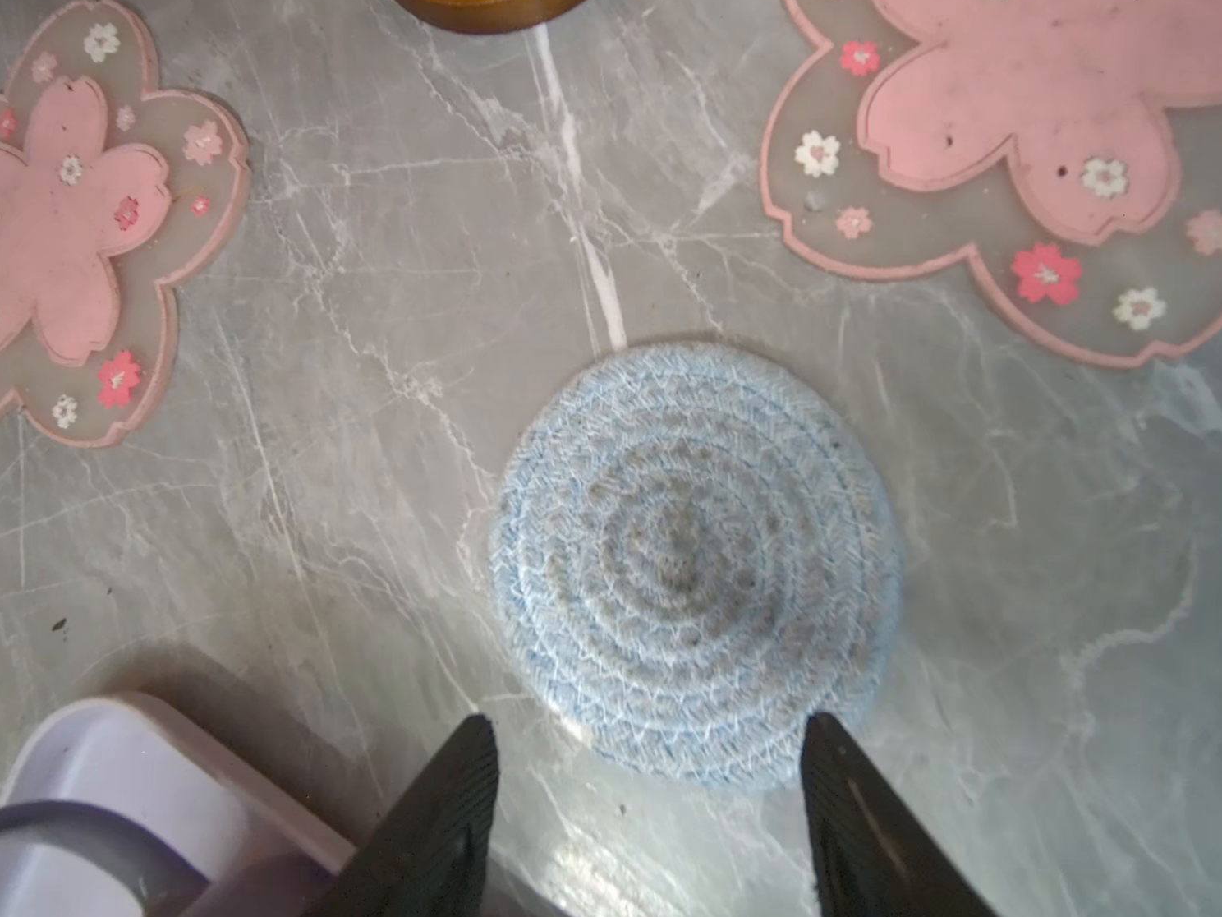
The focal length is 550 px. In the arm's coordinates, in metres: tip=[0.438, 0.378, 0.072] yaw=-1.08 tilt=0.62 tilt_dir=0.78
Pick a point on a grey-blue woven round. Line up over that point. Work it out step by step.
Grey-blue woven round: at (696, 546)
Spot straight below the gripper: (682, 657)
Offset right in the picture ≈ 0.004 m
Offset up in the picture ≈ 0.026 m
Picture right, in the arm's axes = (cos(yaw), sin(yaw)) = (cos(-1.08), sin(-1.08)) = (0.471, -0.882)
Picture up, in the arm's axes = (-sin(yaw), cos(yaw)) = (0.882, 0.471)
Move = offset right · picture right + offset up · picture up = 0.004 · (0.471, -0.882) + 0.026 · (0.882, 0.471) = (0.025, 0.009) m
Target = tip + move = (0.438, 0.378) + (0.025, 0.009) = (0.463, 0.387) m
Distance to move = √(0.025² + 0.009²) = 0.027 m
Lined up before moving (within 0.02 m)? 0.027 ≥ 0.02, so no
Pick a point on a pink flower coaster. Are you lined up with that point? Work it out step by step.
Pink flower coaster: at (72, 186)
Spot straight below the gripper: (682, 657)
Offset right in the picture ≈ -0.221 m
Offset up in the picture ≈ 0.143 m
Picture right, in the arm's axes = (cos(yaw), sin(yaw)) = (cos(-1.08), sin(-1.08)) = (0.471, -0.882)
Picture up, in the arm's axes = (-sin(yaw), cos(yaw)) = (0.882, 0.471)
Move = offset right · picture right + offset up · picture up = -0.221 · (0.471, -0.882) + 0.143 · (0.882, 0.471) = (0.022, 0.262) m
Target = tip + move = (0.438, 0.378) + (0.022, 0.262) = (0.460, 0.640) m
Distance to move = √(0.022² + 0.262²) = 0.263 m
Lined up (within 0.02 m)? 0.263 ≥ 0.02, so no
